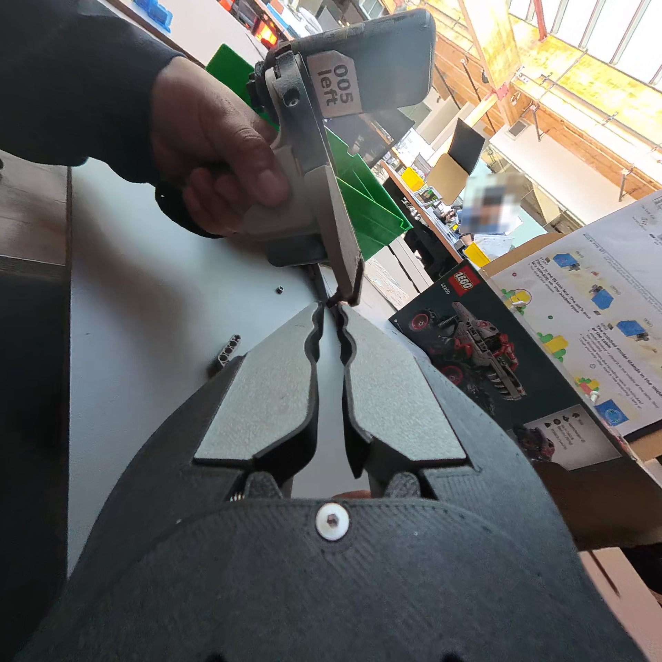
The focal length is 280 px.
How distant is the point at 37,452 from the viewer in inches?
4.77

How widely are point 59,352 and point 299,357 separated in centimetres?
14.3

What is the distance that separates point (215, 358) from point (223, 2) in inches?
277.95

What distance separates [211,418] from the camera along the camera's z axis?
74 millimetres

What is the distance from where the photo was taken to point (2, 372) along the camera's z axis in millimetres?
128

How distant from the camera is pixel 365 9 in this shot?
458.0 centimetres

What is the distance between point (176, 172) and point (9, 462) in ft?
0.574

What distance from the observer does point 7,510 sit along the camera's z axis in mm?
107

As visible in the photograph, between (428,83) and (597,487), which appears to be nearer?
(428,83)

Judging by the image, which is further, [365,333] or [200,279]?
[200,279]

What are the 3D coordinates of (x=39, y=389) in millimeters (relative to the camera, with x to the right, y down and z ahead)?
(-140, 28, 133)

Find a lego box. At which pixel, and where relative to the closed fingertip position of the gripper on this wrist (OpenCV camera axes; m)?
[476,354], offset (0.183, 0.044, 0.195)

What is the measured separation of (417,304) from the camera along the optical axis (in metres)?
0.402

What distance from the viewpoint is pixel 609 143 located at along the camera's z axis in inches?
189.28

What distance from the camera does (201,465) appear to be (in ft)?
0.207

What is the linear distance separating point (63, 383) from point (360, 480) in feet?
0.666

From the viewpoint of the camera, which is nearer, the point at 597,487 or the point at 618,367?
the point at 597,487

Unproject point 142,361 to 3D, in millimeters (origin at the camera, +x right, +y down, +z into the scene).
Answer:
(-115, 19, 170)
